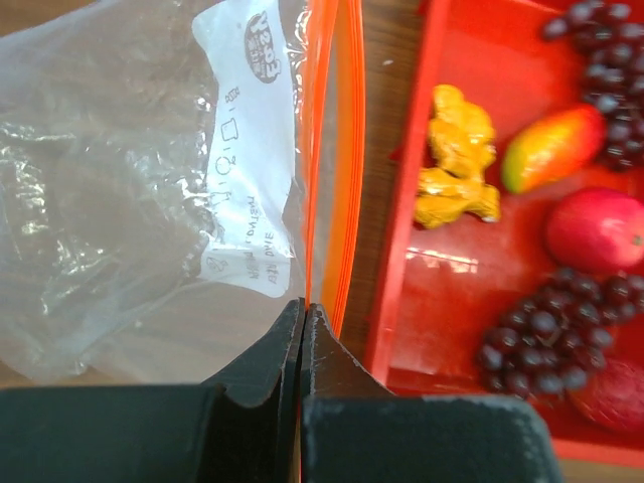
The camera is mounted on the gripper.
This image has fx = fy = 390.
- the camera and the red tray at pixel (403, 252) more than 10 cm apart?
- Yes.
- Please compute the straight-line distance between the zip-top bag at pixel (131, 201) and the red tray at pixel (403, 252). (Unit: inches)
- I'd say 8.6 in.
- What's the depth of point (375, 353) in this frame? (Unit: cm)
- Around 27.3 cm.
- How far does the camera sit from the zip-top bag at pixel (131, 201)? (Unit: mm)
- Estimated at 313 mm.
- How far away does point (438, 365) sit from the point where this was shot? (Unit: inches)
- I'd say 14.1 in.
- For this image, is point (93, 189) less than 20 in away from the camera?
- Yes.
